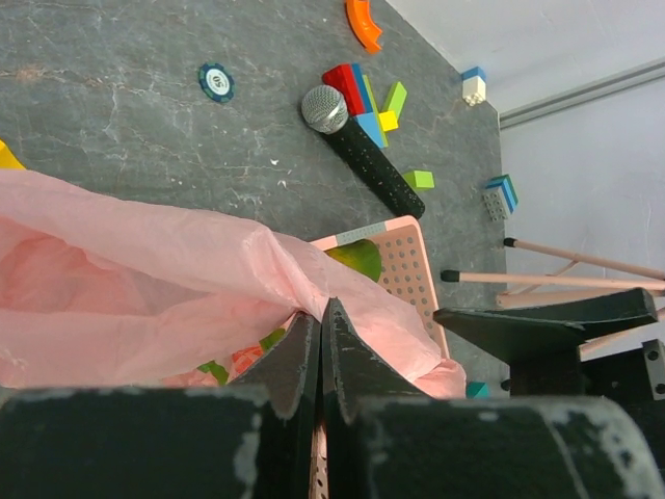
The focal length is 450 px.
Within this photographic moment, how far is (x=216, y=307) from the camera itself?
0.504 feet

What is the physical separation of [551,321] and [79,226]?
25.6 cm

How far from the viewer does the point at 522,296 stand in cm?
77.2

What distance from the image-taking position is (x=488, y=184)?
886 mm

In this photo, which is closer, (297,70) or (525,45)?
(297,70)

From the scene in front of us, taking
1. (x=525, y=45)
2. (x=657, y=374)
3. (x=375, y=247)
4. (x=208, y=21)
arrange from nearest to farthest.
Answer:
(x=657, y=374), (x=208, y=21), (x=375, y=247), (x=525, y=45)

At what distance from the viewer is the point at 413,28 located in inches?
29.80

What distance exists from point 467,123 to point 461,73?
101mm

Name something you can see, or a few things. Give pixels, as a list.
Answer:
- bag (87, 270)

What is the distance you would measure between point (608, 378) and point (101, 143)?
398 mm

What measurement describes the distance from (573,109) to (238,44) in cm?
74.8

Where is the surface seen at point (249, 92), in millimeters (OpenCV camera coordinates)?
(-88, -167, 477)

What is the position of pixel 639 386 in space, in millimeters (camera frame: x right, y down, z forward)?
(178, 79, 260)

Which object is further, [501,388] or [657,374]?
[501,388]

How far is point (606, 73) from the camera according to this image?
2.824ft

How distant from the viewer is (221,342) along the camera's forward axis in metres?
0.153

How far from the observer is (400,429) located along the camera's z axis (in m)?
0.032

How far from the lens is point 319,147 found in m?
0.544
